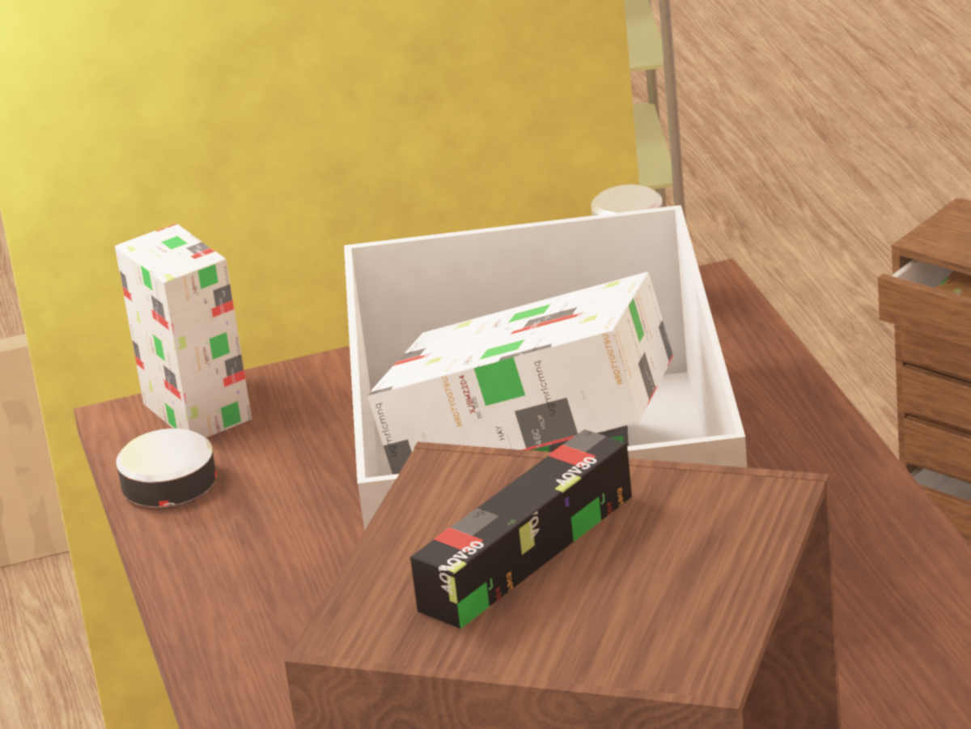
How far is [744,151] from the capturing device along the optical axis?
5184 mm

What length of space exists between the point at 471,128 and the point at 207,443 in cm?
64.1

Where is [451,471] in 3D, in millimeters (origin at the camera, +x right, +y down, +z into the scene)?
(-24, 76, 2126)

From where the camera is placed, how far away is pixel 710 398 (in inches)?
98.70

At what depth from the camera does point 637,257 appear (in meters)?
2.658

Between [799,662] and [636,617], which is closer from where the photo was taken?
[636,617]

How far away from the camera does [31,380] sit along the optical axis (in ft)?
13.560

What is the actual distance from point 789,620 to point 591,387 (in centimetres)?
29.1

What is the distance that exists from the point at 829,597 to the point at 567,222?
24.44 inches

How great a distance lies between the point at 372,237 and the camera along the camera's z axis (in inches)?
124.65

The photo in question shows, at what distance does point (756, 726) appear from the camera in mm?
2193

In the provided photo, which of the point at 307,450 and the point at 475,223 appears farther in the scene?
the point at 475,223

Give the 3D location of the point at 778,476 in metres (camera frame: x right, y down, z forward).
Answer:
(0.204, 0.078, 2.077)

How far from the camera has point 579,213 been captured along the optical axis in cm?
322.4

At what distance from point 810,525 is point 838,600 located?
375 millimetres

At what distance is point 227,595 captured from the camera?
2.482m

